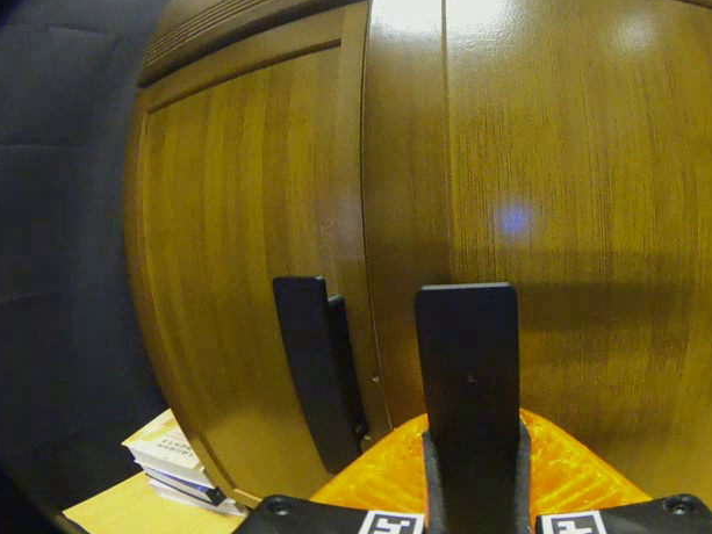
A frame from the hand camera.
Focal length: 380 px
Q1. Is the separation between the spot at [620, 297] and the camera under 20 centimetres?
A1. Yes.

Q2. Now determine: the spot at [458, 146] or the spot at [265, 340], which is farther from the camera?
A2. The spot at [265, 340].

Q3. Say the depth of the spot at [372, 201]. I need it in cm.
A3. 18 centimetres.

